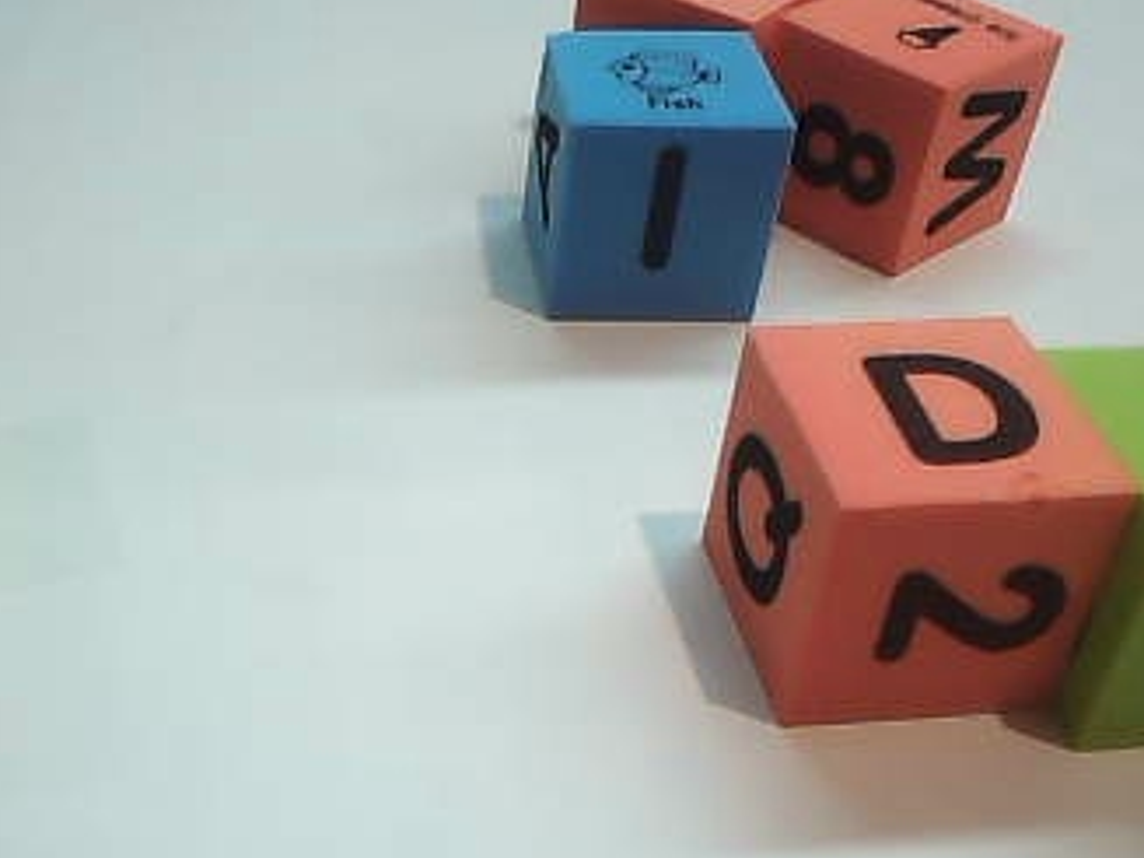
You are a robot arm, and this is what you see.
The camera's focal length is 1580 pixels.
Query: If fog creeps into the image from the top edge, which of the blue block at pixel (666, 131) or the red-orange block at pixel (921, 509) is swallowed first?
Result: The blue block
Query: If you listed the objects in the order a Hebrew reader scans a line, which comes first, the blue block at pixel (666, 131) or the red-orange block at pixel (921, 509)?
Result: The red-orange block
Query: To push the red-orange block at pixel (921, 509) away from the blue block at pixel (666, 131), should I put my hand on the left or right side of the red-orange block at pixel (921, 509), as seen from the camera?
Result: Left
